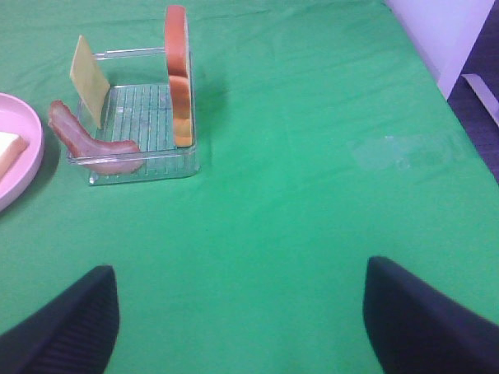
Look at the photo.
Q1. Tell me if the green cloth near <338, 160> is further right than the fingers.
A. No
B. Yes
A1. B

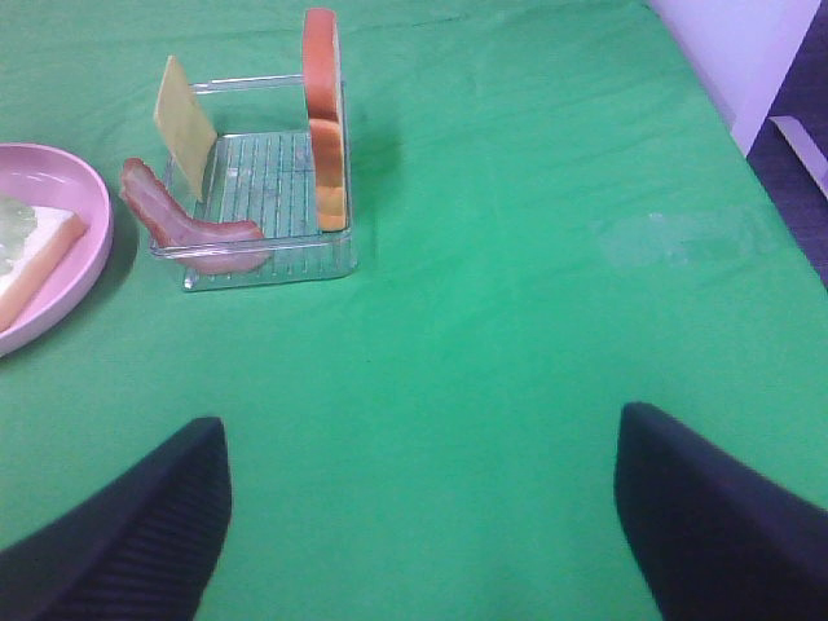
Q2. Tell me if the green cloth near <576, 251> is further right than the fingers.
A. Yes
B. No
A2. A

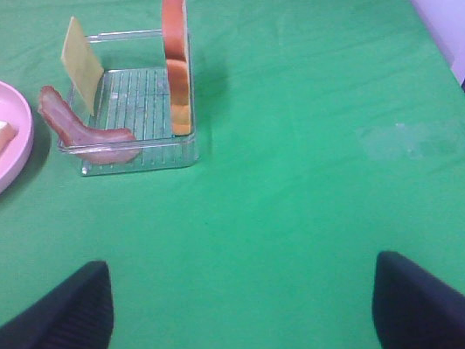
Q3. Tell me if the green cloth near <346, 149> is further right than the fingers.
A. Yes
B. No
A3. A

